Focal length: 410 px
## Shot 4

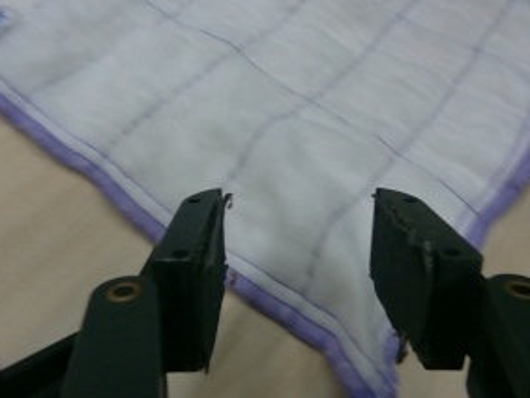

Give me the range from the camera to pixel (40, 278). About 12.9 centimetres from the camera.
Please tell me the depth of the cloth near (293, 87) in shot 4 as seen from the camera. Approximately 18.5 centimetres.
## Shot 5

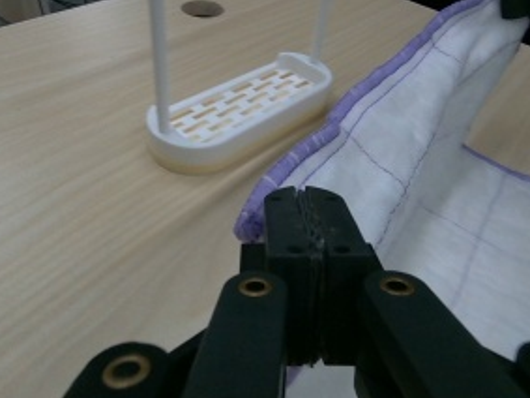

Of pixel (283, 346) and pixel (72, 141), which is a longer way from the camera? Pixel (72, 141), by depth.
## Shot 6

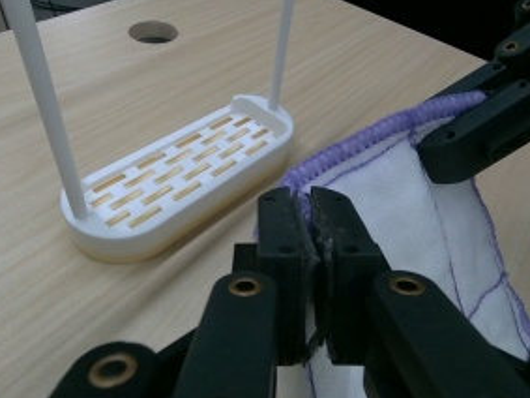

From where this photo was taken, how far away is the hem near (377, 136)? Approximately 12.2 centimetres.
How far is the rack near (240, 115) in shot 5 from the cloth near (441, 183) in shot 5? Straight line: 15.7 centimetres.
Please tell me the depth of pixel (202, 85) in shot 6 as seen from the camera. Its depth is about 35.5 centimetres.
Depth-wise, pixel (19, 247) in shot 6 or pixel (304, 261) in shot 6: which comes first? Should be pixel (304, 261) in shot 6.
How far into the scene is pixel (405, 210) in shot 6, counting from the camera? 12.7 centimetres, roughly.
